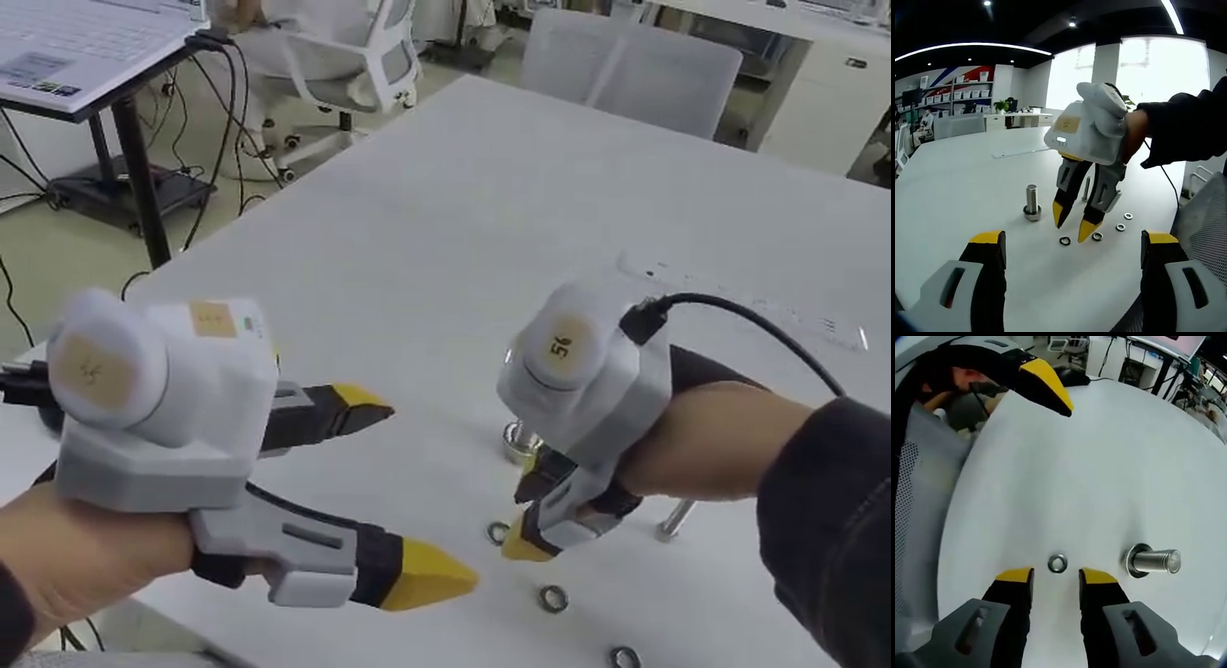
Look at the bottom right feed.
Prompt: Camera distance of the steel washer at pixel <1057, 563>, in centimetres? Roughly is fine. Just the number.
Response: 13

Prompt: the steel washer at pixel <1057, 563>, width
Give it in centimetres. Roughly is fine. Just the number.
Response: 2

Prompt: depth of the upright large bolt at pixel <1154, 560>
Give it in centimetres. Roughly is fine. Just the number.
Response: 8

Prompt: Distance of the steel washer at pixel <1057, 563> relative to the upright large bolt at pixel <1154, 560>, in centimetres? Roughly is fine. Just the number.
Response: 9

